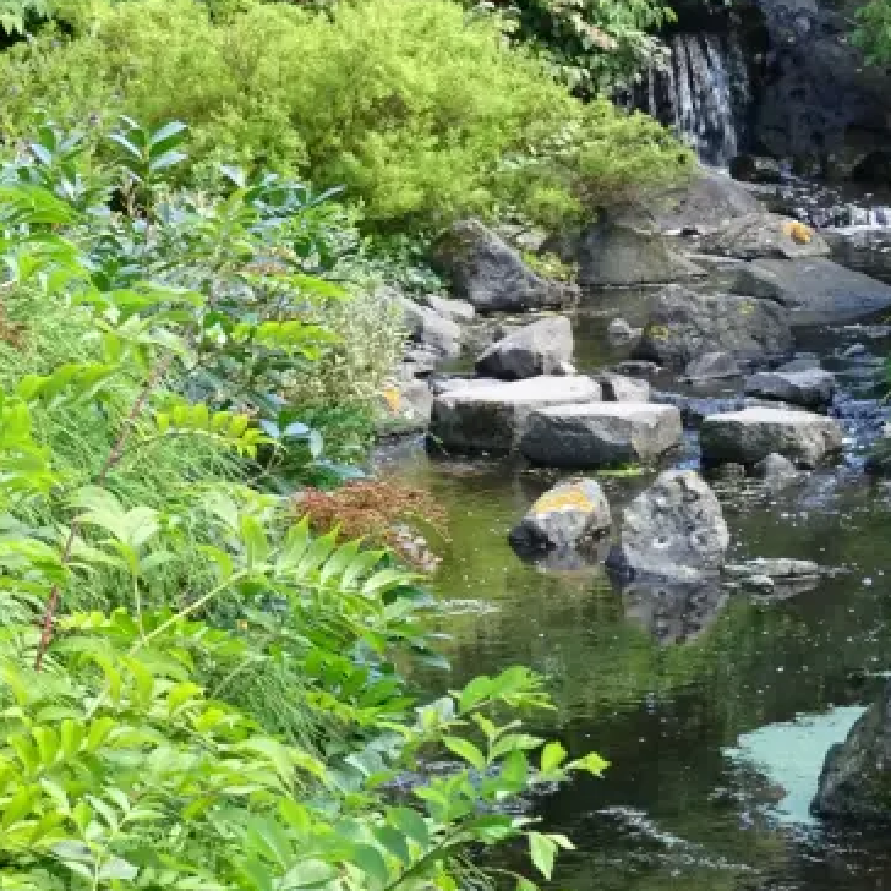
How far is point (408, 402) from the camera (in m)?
10.180
